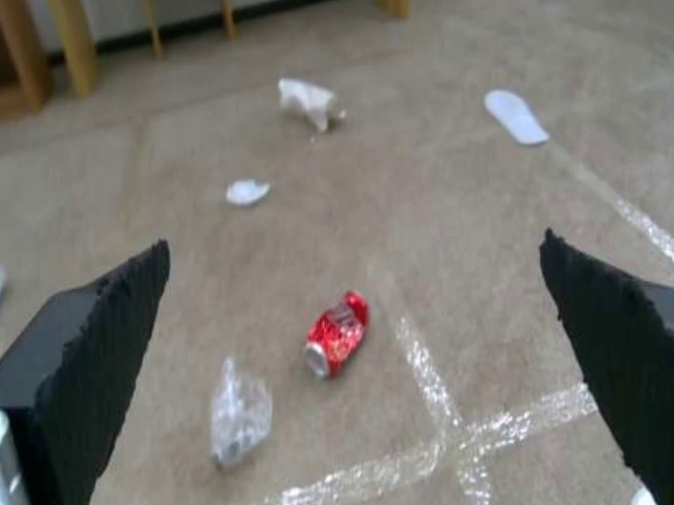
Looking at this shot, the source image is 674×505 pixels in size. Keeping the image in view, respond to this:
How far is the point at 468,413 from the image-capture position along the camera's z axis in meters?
0.707

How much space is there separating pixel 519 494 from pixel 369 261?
45.3 centimetres

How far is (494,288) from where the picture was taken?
0.881 m

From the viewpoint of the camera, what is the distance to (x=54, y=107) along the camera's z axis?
5.798 feet

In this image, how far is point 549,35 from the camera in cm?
172.4

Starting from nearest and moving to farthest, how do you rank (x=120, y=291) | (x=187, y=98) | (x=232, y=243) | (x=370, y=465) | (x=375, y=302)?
(x=120, y=291) < (x=370, y=465) < (x=375, y=302) < (x=232, y=243) < (x=187, y=98)

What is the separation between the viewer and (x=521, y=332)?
80.1 cm

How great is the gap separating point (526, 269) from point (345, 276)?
13.92 inches

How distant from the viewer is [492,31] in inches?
70.99

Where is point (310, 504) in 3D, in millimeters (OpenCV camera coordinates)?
(-37, 263, 632)

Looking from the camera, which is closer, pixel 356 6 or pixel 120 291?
pixel 120 291

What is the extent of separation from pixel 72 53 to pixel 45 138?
0.324 m

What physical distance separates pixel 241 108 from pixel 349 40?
592 mm

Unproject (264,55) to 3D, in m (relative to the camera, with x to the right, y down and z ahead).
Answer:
(-0.303, -0.616, 1.907)

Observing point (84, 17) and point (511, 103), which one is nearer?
point (511, 103)

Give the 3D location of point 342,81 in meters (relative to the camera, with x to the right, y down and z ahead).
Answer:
(0.019, -0.455, 1.636)

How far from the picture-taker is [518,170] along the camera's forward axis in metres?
1.137

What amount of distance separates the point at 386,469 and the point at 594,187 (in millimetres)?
741

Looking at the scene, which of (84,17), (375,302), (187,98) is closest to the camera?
(375,302)

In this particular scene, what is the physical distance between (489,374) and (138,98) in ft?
5.006

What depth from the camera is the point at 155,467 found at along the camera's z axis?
2.267 feet

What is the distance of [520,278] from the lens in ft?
2.918
